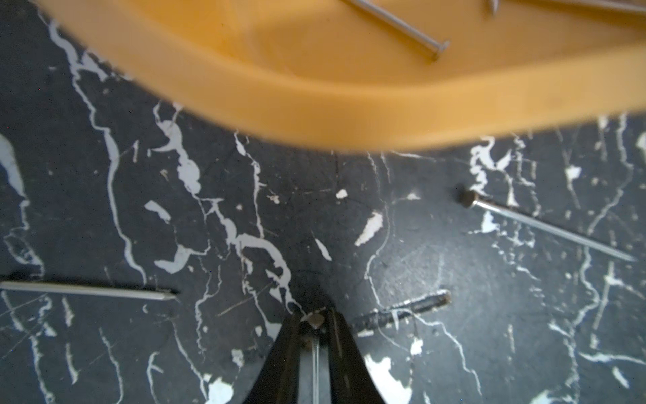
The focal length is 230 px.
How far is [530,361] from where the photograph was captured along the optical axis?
0.315 feet

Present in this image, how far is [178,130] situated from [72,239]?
0.201 feet

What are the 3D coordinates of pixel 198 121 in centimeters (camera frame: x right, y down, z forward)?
(-4.4, -2.7, 8.5)

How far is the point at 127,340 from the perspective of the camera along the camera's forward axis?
0.315ft

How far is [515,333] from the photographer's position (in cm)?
9.4

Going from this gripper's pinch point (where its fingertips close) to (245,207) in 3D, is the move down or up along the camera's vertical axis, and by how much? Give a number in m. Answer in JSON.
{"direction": "up", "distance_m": 0.047}

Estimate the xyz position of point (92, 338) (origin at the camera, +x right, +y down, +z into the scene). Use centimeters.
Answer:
(-9.5, 5.6, 9.6)

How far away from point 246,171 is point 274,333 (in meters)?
0.064

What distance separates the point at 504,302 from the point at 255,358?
0.348 ft

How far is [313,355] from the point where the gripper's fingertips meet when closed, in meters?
0.013

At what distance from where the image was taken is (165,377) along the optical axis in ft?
0.322

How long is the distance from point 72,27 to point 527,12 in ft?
0.518

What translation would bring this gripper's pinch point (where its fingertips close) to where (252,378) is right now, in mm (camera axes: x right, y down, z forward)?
(-27, 23, 3)

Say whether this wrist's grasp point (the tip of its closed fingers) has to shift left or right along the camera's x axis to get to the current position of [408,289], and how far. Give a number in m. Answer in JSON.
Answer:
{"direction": "right", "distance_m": 0.038}

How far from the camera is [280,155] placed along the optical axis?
3.37 inches

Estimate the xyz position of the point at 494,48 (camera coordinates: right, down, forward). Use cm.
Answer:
(6.0, -4.7, 7.6)

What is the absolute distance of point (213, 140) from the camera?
85 mm

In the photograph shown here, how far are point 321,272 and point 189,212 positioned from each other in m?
0.057

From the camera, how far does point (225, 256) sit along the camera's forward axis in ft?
0.298

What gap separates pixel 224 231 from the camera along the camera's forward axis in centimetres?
9.0

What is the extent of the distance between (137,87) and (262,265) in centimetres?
7.8

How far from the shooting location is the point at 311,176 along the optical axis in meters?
0.087
